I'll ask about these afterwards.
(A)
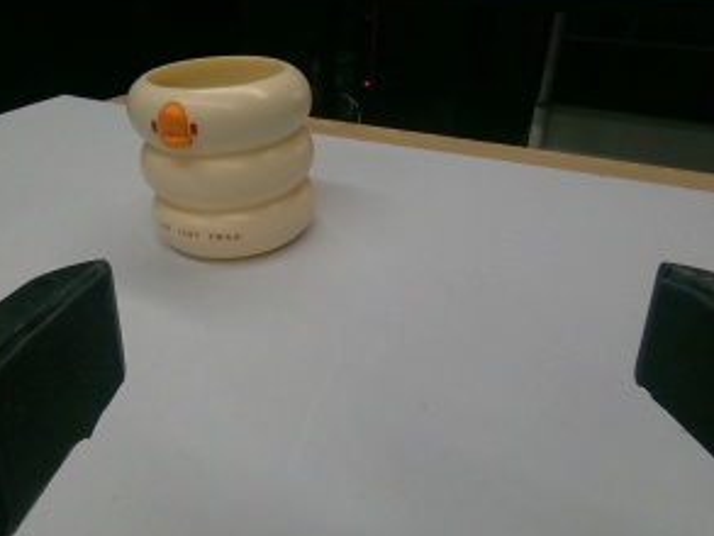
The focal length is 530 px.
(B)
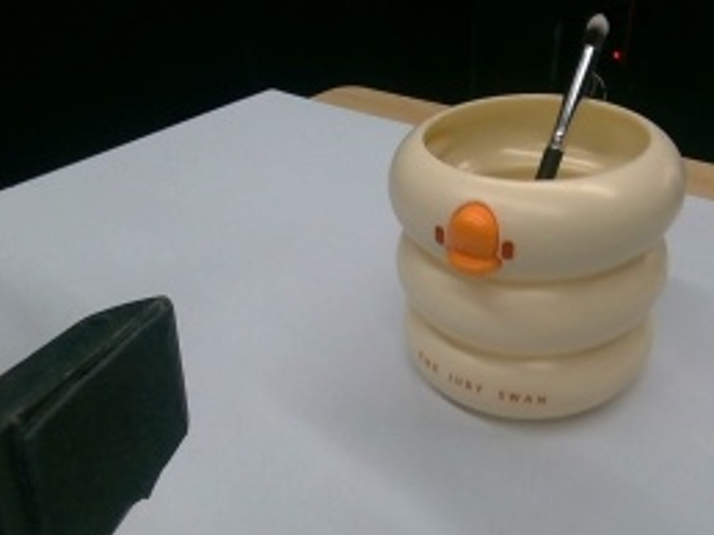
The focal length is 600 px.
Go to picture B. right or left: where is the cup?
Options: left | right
right
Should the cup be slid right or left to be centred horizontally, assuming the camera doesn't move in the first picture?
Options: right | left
right
